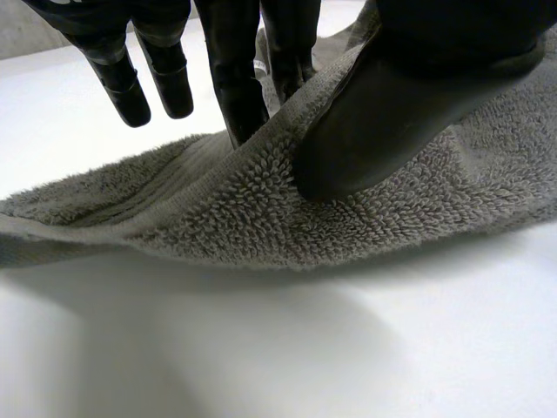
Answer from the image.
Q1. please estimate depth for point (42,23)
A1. About 57.4 cm.

